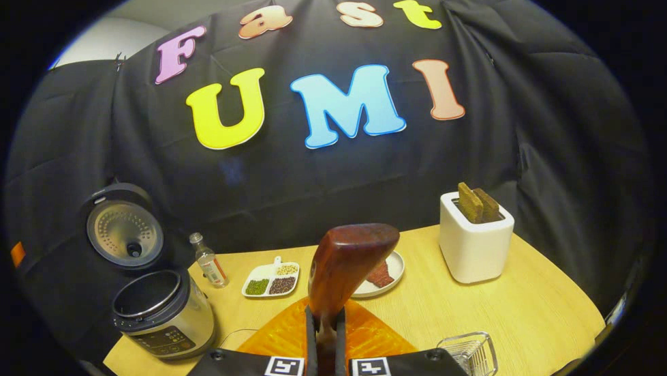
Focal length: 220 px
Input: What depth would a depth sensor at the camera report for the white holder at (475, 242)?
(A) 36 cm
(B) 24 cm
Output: A
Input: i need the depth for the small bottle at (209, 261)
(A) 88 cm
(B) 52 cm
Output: B
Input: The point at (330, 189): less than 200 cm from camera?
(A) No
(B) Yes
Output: B
